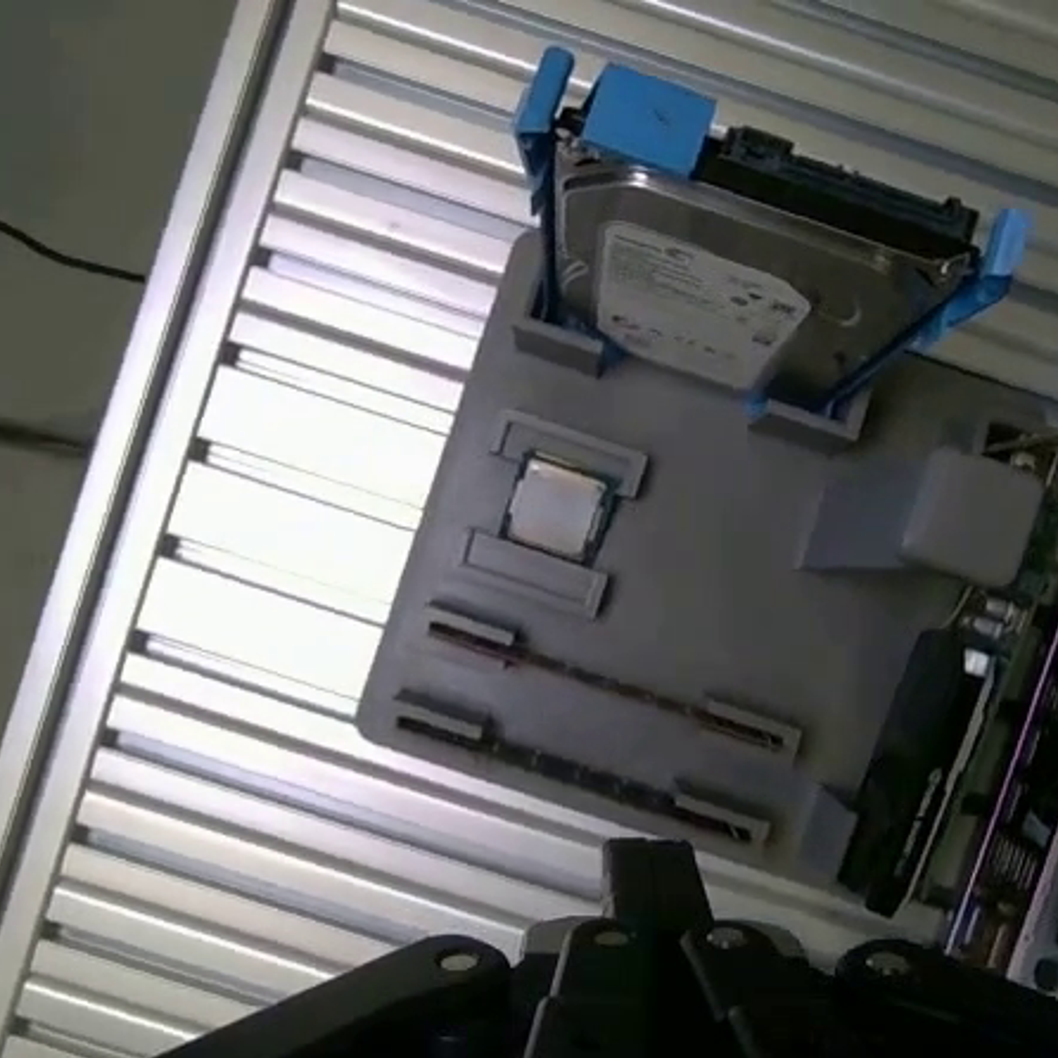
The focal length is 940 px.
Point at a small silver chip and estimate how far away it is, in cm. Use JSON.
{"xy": [553, 504], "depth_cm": 34.9}
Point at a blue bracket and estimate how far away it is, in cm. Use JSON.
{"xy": [648, 119], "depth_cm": 20.4}
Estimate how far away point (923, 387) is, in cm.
36.0
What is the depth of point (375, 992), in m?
0.098
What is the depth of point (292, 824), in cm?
36.6
